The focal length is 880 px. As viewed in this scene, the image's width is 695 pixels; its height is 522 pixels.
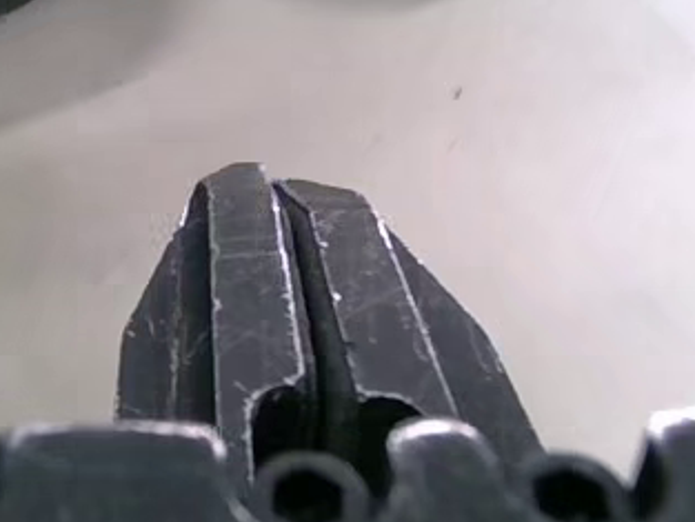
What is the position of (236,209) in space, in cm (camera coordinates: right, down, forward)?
(-1.0, -0.5, 8.1)

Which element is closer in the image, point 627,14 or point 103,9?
point 103,9

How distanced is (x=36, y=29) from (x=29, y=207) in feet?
0.104

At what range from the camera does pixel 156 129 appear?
12.8cm

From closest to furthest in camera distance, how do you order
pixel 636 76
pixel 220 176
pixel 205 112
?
pixel 220 176 < pixel 205 112 < pixel 636 76

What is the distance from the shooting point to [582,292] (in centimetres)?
14.0

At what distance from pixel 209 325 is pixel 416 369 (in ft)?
0.052

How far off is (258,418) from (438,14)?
11.3 cm

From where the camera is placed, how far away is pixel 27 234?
0.368 ft

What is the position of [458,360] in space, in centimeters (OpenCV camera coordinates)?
(0.8, 0.7, 6.8)

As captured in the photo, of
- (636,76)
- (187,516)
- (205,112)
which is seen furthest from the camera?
(636,76)

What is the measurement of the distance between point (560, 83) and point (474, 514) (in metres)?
0.123

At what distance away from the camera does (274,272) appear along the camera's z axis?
0.075 m

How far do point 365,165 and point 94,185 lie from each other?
0.043m

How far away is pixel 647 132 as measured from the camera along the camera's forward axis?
162 mm

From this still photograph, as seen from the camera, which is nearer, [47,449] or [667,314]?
[47,449]

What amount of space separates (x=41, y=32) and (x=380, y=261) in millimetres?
79

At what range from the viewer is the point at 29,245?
0.367ft

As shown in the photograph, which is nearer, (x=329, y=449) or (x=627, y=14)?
(x=329, y=449)

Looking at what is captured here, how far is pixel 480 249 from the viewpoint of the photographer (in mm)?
138

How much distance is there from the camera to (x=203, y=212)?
3.19 inches

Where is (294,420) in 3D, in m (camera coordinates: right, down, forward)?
(-0.004, 0.012, 0.066)

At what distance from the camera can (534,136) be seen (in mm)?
152
